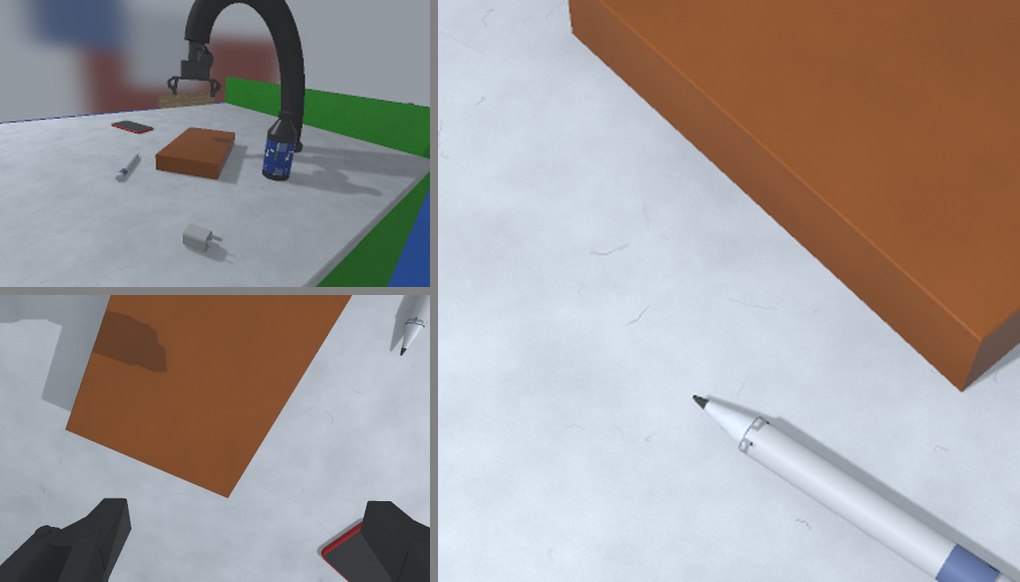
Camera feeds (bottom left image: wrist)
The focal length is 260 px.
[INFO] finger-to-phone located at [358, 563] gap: 29 centimeters
